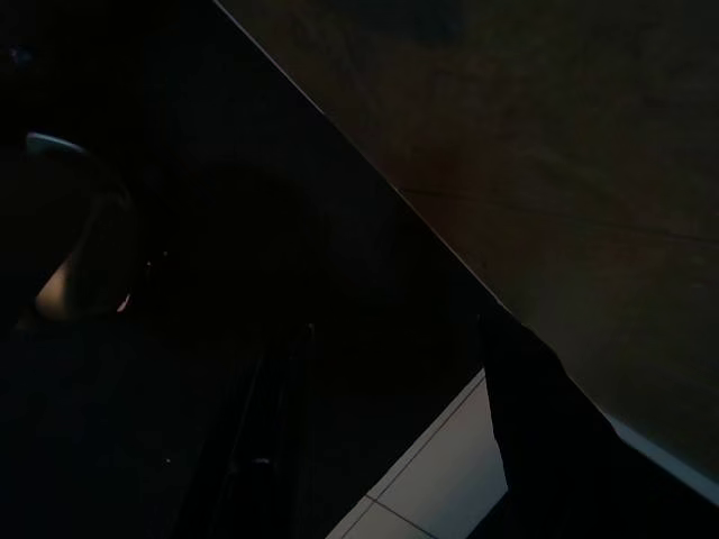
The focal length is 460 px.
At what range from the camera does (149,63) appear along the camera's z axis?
21.23 inches

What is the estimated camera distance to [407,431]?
2.607 feet

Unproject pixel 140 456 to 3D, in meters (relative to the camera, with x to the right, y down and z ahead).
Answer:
(-0.324, 0.280, 0.655)

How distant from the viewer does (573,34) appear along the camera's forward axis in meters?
0.157

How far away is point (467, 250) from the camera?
0.555 m

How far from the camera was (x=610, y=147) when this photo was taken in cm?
19.3

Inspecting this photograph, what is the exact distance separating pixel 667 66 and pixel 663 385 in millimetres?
389

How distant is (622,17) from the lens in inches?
5.47

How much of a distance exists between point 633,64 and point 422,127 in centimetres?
18.7

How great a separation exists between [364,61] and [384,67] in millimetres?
22

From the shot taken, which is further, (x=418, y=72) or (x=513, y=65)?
(x=418, y=72)

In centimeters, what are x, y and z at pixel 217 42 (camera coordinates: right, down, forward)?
(-17.9, -27.5, 55.3)

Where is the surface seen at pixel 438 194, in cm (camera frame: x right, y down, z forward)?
(7.6, -7.0, 45.1)

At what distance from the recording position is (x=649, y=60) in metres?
0.144

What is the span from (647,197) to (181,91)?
53.3cm

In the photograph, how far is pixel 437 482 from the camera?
84.6 cm

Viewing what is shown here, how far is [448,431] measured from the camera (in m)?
0.826

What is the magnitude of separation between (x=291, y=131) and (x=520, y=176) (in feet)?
1.316

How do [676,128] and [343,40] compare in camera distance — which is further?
[343,40]

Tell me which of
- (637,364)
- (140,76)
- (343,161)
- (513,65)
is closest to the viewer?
(513,65)

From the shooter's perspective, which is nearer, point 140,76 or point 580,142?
point 580,142

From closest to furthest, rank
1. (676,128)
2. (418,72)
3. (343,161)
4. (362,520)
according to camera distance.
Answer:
(676,128) → (418,72) → (343,161) → (362,520)

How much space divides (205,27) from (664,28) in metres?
0.544
